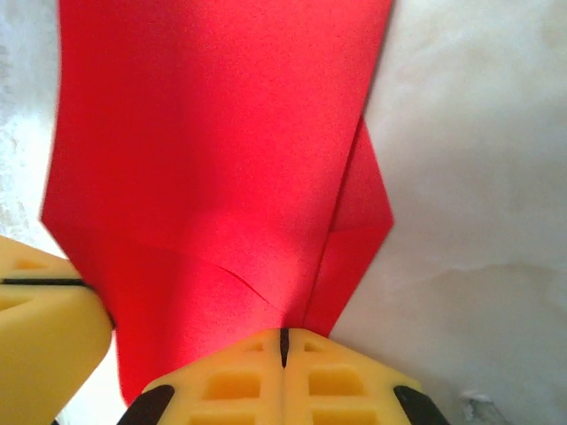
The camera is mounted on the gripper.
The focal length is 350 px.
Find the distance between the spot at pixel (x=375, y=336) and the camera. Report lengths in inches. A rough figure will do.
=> The spot at pixel (x=375, y=336) sits about 3 in away.
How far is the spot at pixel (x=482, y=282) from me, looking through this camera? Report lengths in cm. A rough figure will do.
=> Its depth is about 6 cm.
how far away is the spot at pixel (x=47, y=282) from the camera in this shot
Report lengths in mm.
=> The spot at pixel (x=47, y=282) sits about 70 mm away.
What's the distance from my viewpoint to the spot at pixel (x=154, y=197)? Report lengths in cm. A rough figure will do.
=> It's roughly 11 cm from the lens.
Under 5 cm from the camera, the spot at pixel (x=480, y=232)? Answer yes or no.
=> no
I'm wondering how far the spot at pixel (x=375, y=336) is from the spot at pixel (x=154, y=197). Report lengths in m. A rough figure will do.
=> That's roughly 0.07 m.
